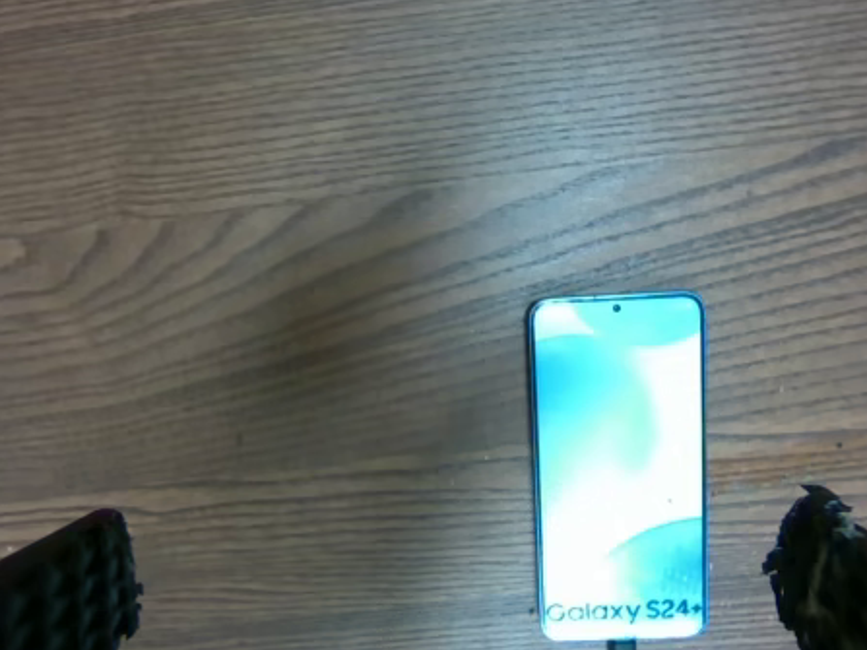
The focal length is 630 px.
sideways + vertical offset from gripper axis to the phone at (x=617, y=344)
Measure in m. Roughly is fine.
0.08 right, 0.06 down

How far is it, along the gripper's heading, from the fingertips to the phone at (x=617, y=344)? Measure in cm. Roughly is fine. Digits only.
17

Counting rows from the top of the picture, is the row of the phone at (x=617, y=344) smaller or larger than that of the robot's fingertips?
smaller

